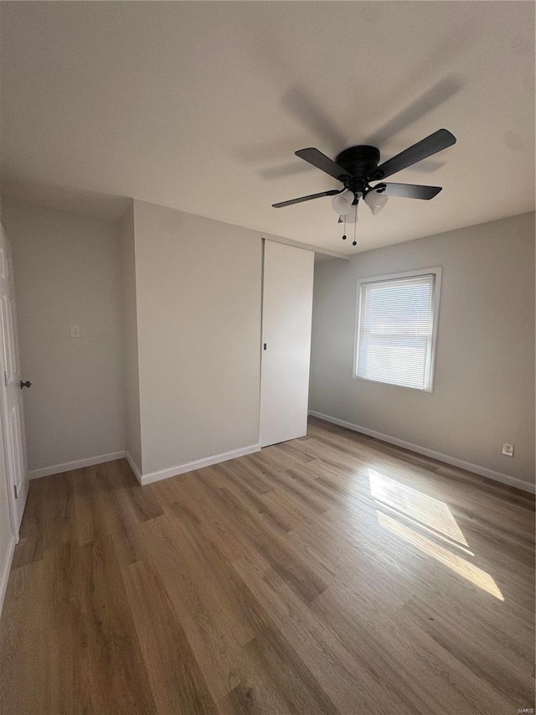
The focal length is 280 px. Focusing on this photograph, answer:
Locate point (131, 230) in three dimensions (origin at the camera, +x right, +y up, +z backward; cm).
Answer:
(-116, 108, -234)

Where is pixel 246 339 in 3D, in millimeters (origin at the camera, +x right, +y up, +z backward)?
(-231, 200, -2996)

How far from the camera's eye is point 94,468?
2.75 m

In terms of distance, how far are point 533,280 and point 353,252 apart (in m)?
1.94

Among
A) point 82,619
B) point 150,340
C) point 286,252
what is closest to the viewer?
point 82,619

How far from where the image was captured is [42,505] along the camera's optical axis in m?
2.16

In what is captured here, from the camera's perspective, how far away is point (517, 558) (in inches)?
68.2

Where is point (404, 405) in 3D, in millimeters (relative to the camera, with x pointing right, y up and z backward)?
(1667, -585, -3387)

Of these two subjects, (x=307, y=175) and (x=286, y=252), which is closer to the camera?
(x=307, y=175)

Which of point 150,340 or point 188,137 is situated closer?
point 188,137

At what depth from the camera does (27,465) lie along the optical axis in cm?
244

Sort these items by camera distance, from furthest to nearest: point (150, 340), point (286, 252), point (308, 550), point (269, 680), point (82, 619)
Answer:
point (286, 252) → point (150, 340) → point (308, 550) → point (82, 619) → point (269, 680)

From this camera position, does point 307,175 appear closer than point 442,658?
No

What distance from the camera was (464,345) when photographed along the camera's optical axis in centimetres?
286

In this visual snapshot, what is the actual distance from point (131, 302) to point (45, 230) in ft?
3.18

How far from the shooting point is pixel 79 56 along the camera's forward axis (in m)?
1.08

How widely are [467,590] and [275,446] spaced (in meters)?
2.10

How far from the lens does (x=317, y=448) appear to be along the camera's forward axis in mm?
3303

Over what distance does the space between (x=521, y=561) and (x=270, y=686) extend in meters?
1.67

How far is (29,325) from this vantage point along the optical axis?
8.00ft

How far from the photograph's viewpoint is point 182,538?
1.86m

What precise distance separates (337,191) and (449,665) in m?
2.36

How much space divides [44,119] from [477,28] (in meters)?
1.91
